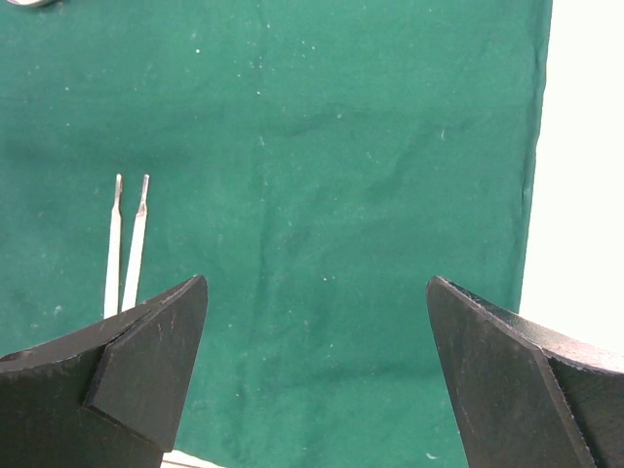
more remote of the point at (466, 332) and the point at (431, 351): The point at (431, 351).
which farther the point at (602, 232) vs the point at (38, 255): The point at (38, 255).
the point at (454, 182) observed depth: 10.1 in.
